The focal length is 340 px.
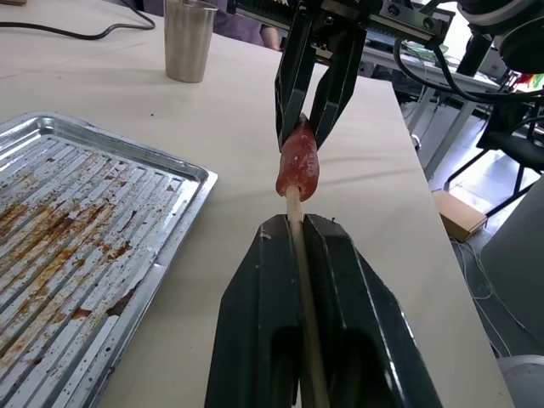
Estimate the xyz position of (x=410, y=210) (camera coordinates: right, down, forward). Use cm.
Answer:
(12.0, 0.3, 27.9)

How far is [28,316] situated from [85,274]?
2.7 centimetres

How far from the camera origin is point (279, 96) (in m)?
0.162

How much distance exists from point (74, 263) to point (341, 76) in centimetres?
15.6

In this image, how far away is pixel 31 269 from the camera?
5.96 inches

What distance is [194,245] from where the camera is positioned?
0.187 m

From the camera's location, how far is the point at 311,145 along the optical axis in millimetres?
142

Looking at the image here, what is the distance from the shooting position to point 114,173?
0.728ft

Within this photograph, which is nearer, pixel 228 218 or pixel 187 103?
pixel 228 218

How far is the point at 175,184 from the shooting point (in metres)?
0.227

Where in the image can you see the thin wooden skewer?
(299, 246)

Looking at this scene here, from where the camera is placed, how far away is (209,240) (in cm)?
19.2

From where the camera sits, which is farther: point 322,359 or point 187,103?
point 187,103

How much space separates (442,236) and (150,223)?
0.212 m

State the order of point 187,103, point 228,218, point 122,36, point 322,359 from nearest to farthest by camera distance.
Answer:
point 322,359, point 228,218, point 187,103, point 122,36

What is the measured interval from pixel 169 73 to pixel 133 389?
14.63 inches

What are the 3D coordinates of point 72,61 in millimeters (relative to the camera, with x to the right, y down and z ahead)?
(-224, -169, 385)

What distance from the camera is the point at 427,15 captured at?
155mm
